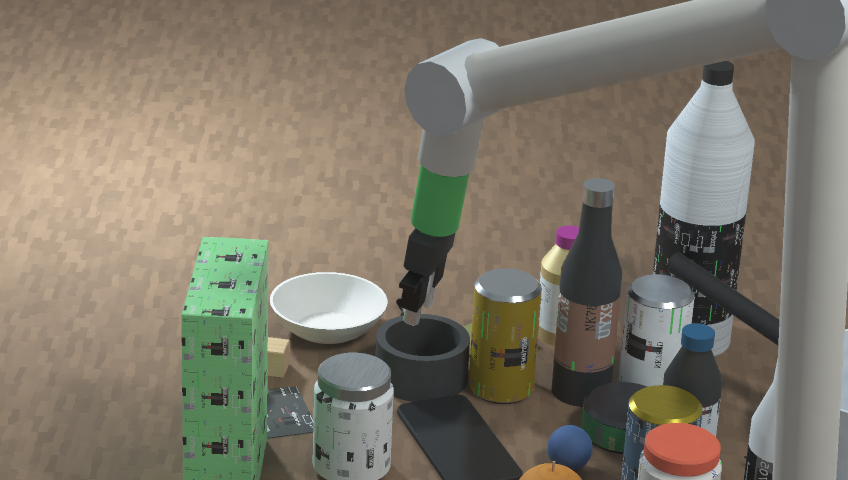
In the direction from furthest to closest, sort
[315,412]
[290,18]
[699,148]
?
1. [290,18]
2. [699,148]
3. [315,412]

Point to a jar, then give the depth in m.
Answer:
[352, 418], 1.974 m

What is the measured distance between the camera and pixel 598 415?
6.820 ft

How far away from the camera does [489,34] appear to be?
3.027 metres

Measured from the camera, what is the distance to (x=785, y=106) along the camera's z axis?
2846 millimetres

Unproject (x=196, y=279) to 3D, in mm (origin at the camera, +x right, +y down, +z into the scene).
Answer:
(-200, 35, 1906)

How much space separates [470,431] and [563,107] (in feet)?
2.673

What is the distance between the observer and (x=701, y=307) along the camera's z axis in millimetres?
2224

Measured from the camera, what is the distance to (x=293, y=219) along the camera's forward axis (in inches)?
98.28

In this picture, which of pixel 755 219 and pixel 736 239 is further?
pixel 755 219

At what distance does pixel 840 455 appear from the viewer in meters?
2.009

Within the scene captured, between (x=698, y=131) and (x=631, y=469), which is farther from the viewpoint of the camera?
(x=698, y=131)

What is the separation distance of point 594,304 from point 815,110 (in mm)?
627

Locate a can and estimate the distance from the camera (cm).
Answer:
(504, 335), 211.5 cm

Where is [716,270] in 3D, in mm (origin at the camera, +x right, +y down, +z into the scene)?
(297, 31, 2206)

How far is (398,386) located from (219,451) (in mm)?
287

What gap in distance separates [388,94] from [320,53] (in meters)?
0.161

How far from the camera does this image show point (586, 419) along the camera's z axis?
209.3 centimetres

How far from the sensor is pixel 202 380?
1879mm
